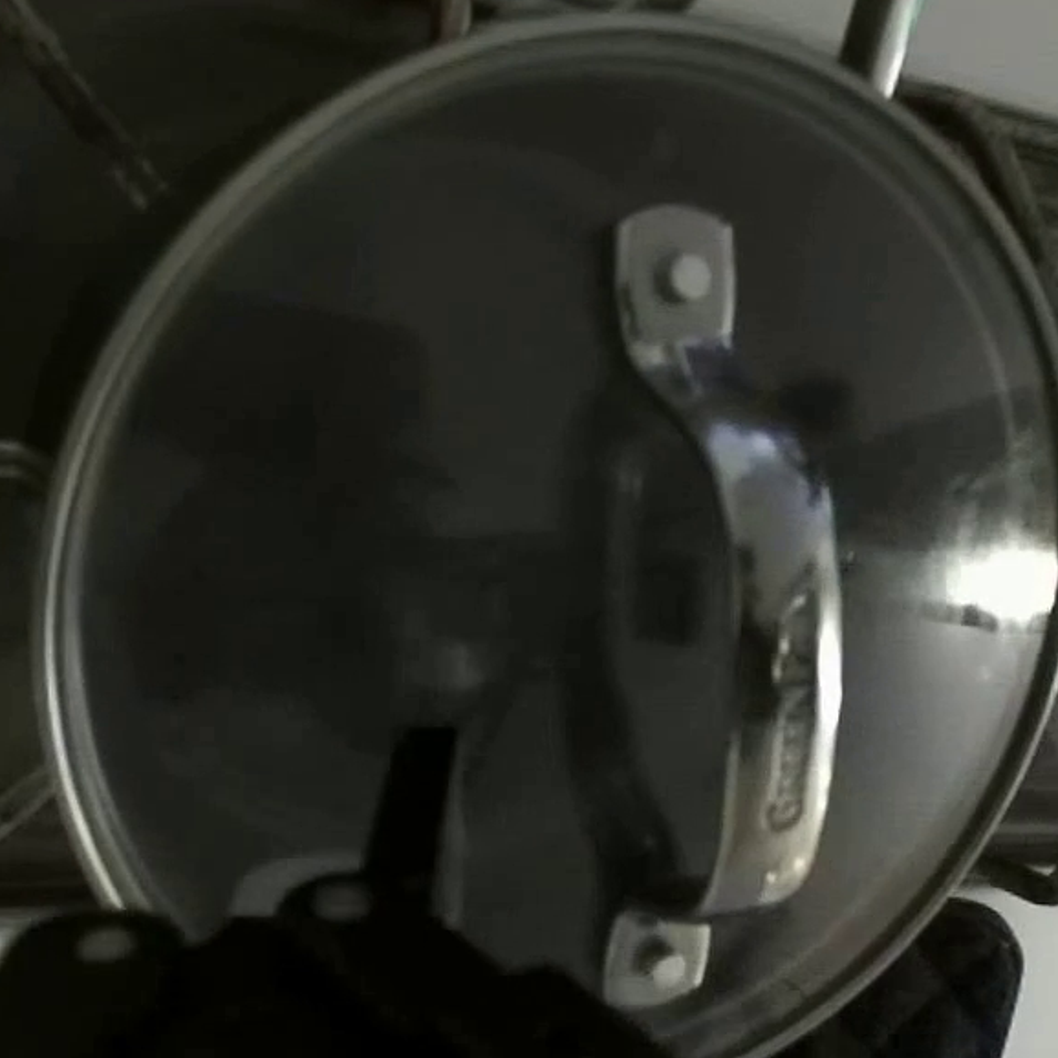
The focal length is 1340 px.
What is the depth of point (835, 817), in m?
0.229
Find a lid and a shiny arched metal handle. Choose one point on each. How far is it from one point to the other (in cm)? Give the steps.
Lid: pixel (385, 522), depth: about 18.2 cm
Shiny arched metal handle: pixel (784, 690), depth: about 17.0 cm
Difference across the image: about 5.7 cm
Depth difference = 18.2 - 17.0 = 1.2 cm
Total distance = sqrt(difference across the image^2 + depth difference^2) = sqrt(5.7^2 + 1.2^2) = 5.8 cm
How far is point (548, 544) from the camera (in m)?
0.188
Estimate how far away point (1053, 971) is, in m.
0.448
